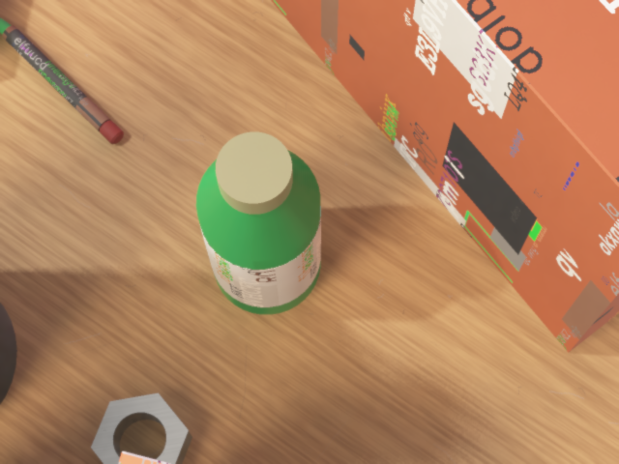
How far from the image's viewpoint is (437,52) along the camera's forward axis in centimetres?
51.1

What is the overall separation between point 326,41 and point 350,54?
0.024 meters

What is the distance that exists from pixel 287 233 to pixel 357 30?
11.1 centimetres

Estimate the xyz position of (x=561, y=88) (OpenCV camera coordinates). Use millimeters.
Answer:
(90, -51, 454)

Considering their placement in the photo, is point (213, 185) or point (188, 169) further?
point (188, 169)

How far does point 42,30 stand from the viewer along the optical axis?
26.12 inches

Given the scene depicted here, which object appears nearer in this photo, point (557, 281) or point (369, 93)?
point (557, 281)

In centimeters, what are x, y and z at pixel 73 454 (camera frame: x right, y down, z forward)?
(-11.0, 10.4, 59.6)

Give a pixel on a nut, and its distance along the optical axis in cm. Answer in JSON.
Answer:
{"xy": [132, 414], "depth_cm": 58.2}

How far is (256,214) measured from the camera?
19.96 inches

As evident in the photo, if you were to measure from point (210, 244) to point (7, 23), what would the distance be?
0.198 metres

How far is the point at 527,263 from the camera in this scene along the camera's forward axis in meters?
0.577

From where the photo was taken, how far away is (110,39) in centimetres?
66.2

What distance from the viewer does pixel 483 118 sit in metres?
0.513

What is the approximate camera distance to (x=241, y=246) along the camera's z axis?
524mm

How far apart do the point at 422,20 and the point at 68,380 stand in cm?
24.4

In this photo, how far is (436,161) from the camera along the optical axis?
0.598m

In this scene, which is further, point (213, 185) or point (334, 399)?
point (334, 399)

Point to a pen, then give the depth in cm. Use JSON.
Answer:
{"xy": [61, 83], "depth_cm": 64.5}
